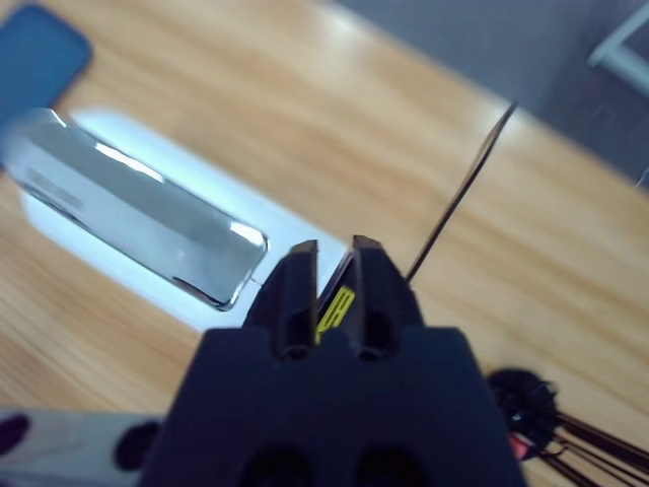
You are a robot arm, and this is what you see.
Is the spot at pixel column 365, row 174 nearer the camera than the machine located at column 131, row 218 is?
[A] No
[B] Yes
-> A
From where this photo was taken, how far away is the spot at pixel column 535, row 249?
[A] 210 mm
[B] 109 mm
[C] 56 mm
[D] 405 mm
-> D
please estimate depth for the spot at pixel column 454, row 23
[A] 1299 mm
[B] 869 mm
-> A
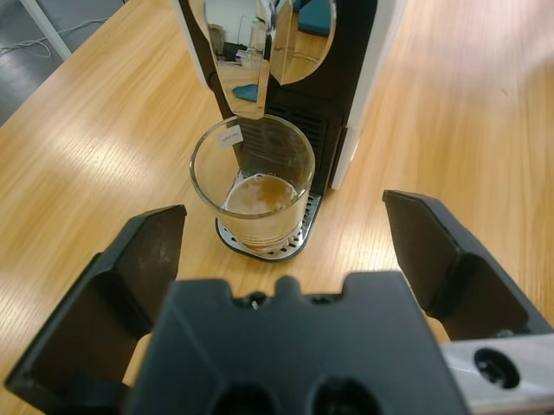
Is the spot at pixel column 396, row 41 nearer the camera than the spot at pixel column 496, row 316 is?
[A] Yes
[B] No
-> B
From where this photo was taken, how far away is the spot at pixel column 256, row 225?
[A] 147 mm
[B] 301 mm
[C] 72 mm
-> A
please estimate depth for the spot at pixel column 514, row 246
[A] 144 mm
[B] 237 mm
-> B
